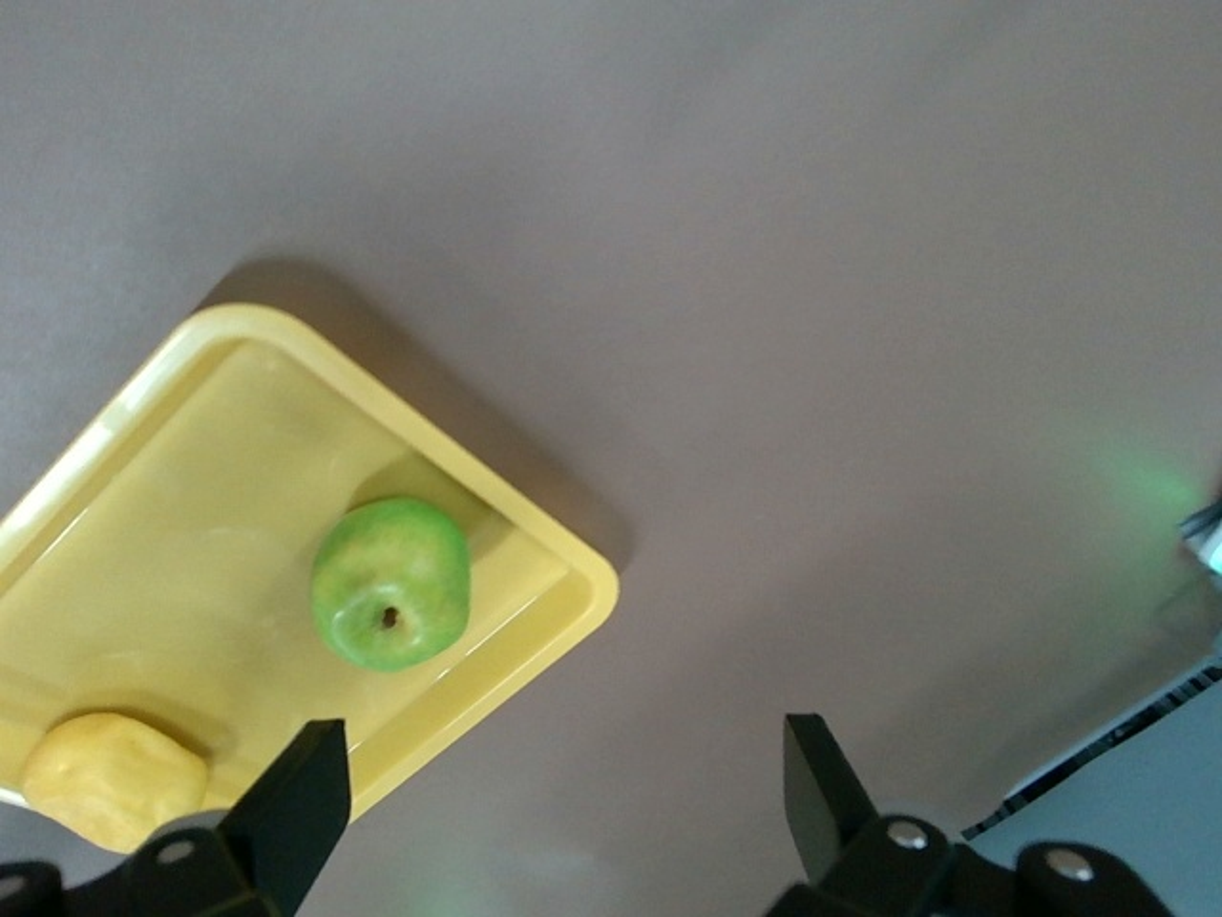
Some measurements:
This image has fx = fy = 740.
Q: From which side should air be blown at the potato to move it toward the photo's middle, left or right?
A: Left.
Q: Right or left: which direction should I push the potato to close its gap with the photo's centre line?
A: Right.
